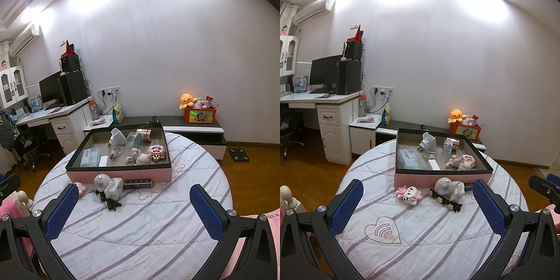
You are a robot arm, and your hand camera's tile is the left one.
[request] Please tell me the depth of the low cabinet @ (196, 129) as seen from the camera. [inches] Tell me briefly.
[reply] It's about 45 in away.
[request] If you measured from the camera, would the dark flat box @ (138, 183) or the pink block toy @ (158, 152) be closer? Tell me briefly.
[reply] That would be the dark flat box.
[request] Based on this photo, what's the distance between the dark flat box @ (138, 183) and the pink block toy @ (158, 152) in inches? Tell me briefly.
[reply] approx 5 in
